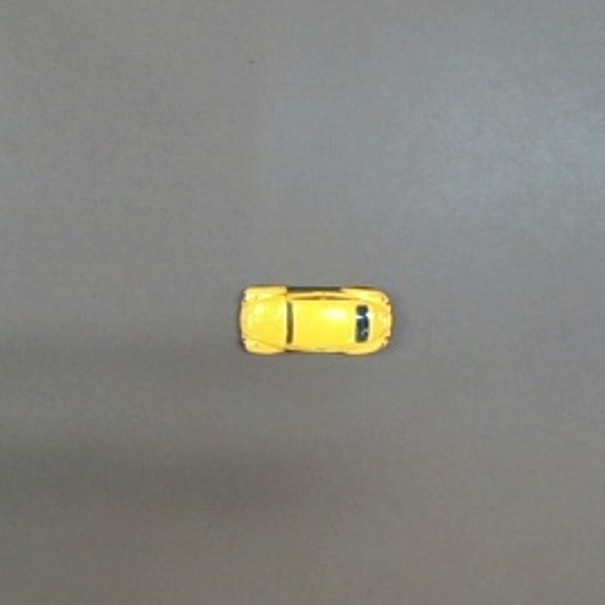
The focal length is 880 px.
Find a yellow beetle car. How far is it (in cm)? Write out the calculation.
Location: (283, 317)
Edge pixels: (240, 319), (391, 319)
Size in the image = 391 - 240 = 151 px
Physical size: about 10.3 cm
Depth = focal length * physical size / size in the image = 880 * 10.3 / 151 = 60.0 cm
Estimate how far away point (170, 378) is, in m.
0.632
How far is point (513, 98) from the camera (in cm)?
60.1
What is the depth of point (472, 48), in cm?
59.8
